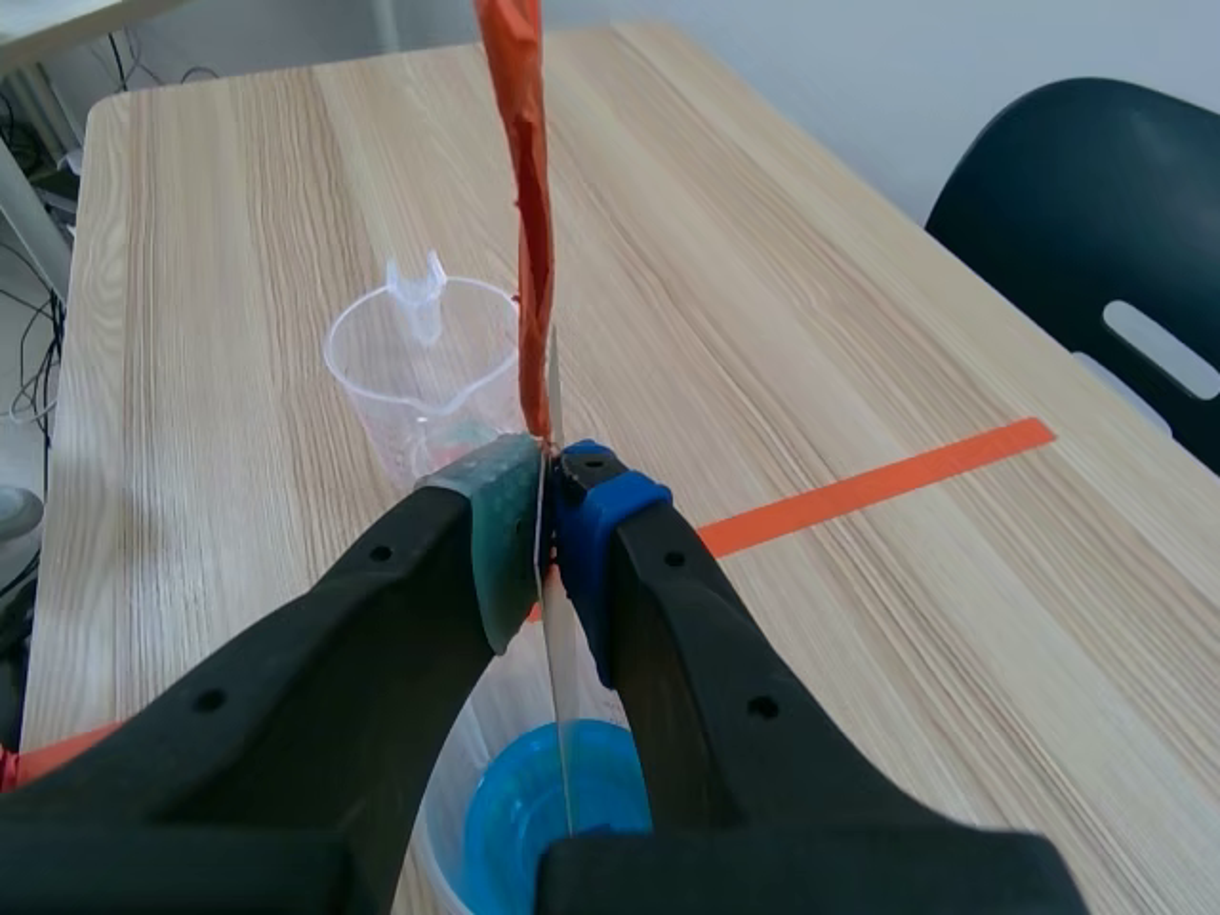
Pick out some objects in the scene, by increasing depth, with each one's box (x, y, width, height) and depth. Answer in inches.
clear plastic measuring cup: [414, 623, 236, 292], 11.2 in
orange tape strip: [6, 722, 114, 67], 12.0 in
orange tape strip: [700, 417, 354, 142], 15.3 in
clear plastic measuring cup: [324, 252, 198, 240], 15.9 in
dark blue plastic chair: [926, 78, 294, 395], 23.7 in

